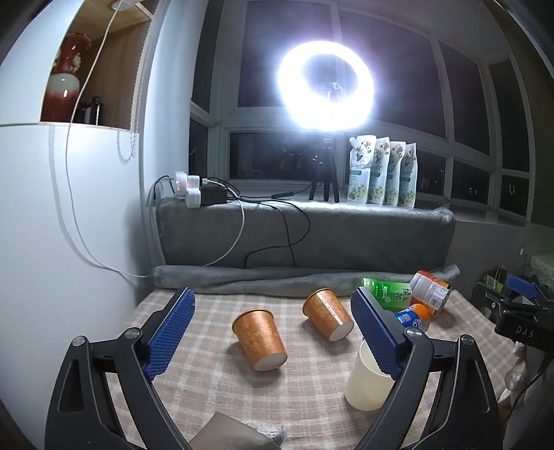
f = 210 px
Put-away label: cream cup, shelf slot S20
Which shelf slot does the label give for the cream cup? The label gives shelf slot S20.
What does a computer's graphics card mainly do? It mainly processes images and video so they can be shown on a screen.
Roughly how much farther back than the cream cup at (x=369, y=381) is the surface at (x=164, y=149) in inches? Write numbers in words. Fifteen inches
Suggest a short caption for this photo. A gripper reaches toward scattered cups and cans under a glowing ring light.
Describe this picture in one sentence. A robot gripper faces a table with a checked cloth, where brown cups, a cream cup and a few cans lie in front of dark windows and a bright ring light.
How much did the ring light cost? The photo doesn't show what the ring light cost, so I can't tell.
